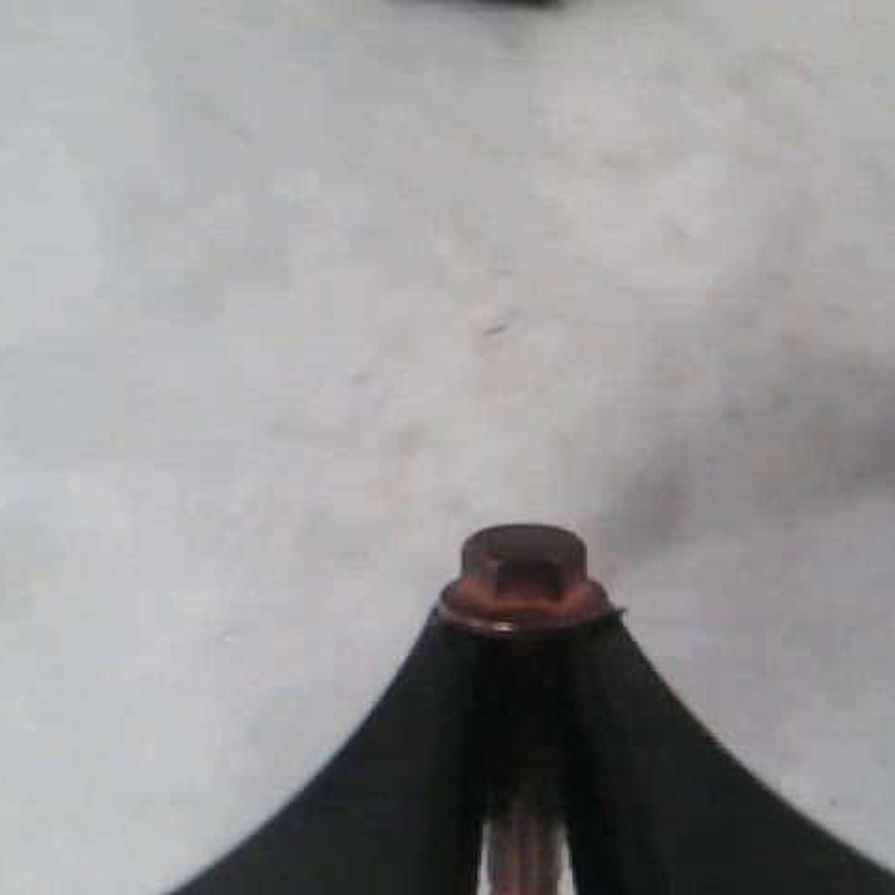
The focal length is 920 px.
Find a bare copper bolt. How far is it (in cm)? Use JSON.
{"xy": [523, 582], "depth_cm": 10.0}
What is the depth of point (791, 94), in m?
0.15
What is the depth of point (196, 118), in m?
0.16
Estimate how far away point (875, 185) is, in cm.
15.1
